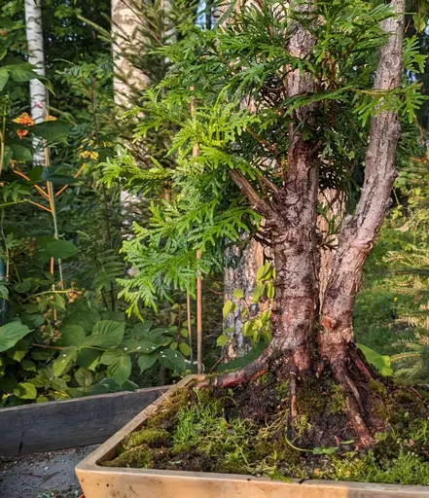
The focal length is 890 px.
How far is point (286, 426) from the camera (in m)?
1.101
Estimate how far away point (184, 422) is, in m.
1.142
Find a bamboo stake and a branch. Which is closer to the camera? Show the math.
Bamboo stake: pixel (197, 281), depth ≈ 170.1 cm
Branch: pixel (251, 193), depth ≈ 113.6 cm
Depths: 113.6 < 170.1
Answer: branch
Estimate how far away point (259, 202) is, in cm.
114.1
